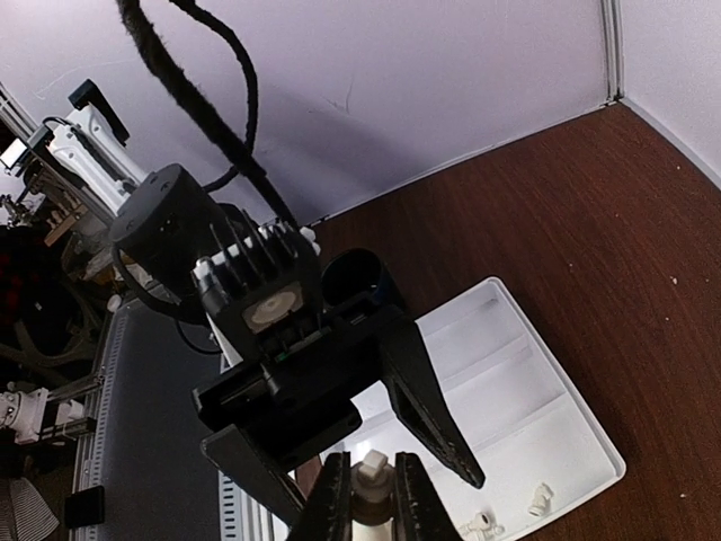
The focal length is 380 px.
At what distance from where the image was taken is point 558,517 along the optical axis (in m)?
0.287

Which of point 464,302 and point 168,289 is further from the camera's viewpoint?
point 464,302

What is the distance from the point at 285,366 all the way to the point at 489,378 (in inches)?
12.32

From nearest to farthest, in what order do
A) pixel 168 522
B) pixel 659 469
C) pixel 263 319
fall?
pixel 263 319, pixel 659 469, pixel 168 522

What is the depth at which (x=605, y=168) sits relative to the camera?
50.0 centimetres

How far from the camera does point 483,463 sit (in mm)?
350

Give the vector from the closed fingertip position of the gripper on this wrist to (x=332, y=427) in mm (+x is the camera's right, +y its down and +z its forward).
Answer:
(-19, 27, 91)

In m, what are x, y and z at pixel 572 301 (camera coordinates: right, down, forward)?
(0.249, 0.040, 0.414)

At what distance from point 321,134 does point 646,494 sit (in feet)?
2.227

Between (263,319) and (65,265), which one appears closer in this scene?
(263,319)

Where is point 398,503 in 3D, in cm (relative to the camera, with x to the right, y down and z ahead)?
(0.7, 5.4, 7.6)

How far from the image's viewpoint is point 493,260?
49.5 cm

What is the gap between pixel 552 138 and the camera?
582 millimetres

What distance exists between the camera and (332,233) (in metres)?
0.658

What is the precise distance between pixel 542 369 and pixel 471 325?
0.342 ft

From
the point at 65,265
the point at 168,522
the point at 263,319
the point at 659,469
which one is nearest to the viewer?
the point at 263,319

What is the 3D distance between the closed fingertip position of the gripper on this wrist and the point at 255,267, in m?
0.063

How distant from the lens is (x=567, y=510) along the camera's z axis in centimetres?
25.9

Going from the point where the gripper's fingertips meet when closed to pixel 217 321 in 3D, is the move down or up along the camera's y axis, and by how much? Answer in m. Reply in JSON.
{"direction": "up", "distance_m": 0.039}

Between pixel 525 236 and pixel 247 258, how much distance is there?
472 millimetres

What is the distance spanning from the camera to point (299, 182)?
68.8 centimetres

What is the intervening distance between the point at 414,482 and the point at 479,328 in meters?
0.390

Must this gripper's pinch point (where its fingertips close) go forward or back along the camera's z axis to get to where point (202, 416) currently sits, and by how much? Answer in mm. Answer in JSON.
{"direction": "forward", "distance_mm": 55}

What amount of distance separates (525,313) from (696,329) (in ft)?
0.718

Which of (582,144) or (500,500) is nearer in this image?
(500,500)

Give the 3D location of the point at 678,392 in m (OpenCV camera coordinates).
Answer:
(0.333, 0.133, 0.297)

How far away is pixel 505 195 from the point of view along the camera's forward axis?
1.812ft
